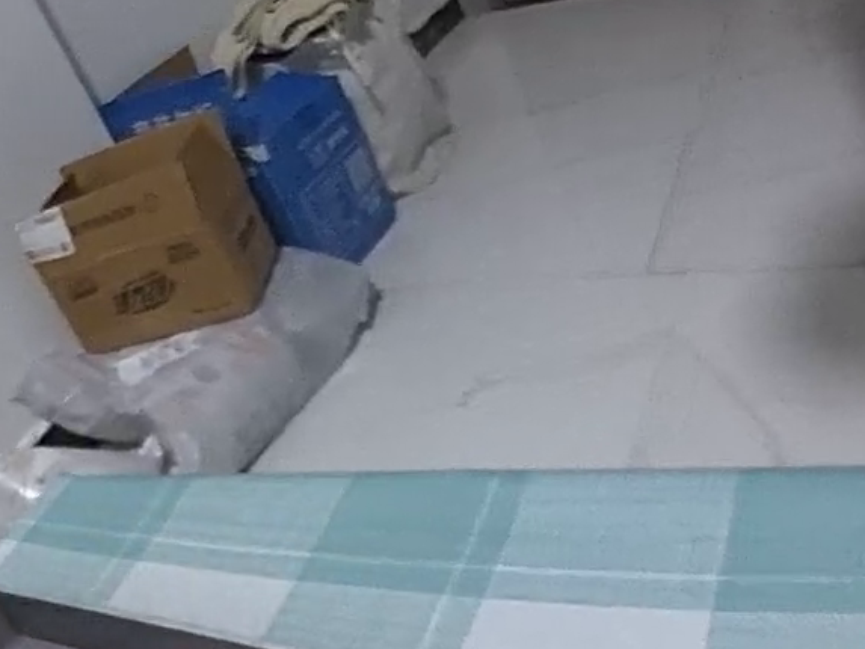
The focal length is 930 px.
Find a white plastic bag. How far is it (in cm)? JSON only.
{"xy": [210, 391], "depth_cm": 110.0}
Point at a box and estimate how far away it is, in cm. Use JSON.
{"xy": [151, 240], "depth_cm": 112.6}
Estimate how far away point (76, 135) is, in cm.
130.5
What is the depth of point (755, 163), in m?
1.223
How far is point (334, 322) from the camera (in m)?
1.218
